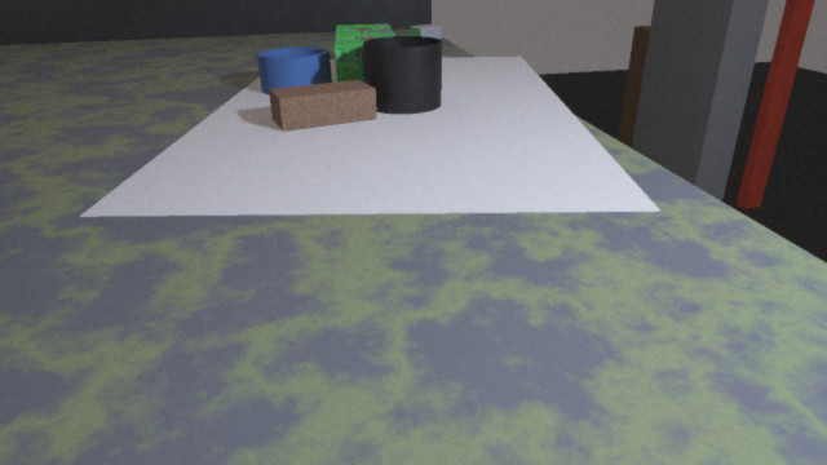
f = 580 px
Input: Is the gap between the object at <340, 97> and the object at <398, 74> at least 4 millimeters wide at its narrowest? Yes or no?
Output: yes
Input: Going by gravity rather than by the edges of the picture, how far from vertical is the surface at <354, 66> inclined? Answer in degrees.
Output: 0°
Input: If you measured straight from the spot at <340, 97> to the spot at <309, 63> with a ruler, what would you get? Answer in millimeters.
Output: 154 millimeters
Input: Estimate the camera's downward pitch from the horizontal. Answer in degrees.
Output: 26°
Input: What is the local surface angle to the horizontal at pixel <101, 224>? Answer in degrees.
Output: 0°
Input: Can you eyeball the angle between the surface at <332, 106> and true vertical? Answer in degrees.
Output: 0°
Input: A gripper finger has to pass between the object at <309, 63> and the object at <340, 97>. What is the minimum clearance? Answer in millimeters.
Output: 100 millimeters
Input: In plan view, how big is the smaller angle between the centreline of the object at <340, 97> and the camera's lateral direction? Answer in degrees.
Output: 24°
